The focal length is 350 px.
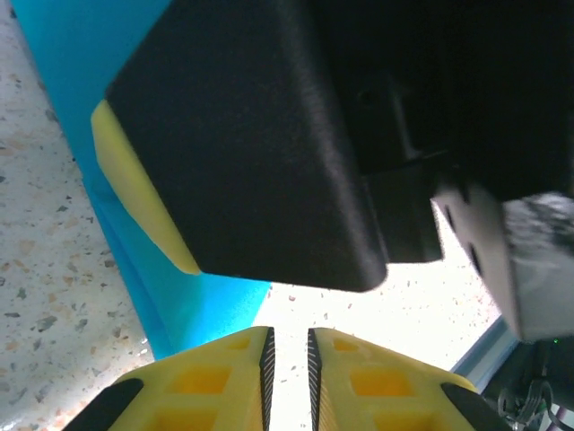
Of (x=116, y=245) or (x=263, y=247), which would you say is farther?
(x=116, y=245)

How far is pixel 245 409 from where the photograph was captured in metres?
0.06

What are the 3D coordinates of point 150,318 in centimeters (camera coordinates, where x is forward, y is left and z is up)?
(10.5, 4.1, -3.1)

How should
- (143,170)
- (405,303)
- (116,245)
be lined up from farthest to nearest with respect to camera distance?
1. (405,303)
2. (116,245)
3. (143,170)

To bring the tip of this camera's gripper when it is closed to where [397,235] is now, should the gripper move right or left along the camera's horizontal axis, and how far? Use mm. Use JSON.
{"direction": "right", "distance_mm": 19}

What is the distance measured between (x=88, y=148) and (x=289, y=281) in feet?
0.22

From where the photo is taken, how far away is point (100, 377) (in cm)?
9.9

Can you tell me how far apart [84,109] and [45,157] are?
0.02 m

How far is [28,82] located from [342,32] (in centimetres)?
7.7

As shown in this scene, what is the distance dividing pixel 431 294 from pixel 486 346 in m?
0.10

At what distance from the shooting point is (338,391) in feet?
0.20

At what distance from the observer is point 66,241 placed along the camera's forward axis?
3.57 inches

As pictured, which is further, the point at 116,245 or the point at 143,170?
the point at 116,245

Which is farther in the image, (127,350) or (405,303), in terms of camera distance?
(405,303)

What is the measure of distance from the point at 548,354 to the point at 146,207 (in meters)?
0.38

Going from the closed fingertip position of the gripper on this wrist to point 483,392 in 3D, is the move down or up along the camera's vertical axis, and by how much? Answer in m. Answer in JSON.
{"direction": "down", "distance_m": 0.106}

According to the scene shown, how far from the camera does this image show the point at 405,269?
0.19m

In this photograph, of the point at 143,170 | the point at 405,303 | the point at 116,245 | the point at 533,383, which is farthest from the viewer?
the point at 533,383

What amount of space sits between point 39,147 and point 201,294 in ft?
0.20

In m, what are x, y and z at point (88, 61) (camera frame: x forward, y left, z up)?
(0.090, 0.052, 0.040)

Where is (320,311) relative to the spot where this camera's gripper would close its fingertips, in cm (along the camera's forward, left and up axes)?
(5.8, -1.3, -0.7)

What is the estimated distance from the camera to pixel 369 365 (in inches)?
2.72

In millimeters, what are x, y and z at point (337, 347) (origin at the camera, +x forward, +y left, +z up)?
(76, -11, -29)

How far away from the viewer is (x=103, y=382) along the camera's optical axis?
0.325ft

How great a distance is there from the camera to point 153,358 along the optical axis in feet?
0.35

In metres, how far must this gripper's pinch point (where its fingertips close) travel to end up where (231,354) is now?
0.02

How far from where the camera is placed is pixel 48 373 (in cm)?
9.1
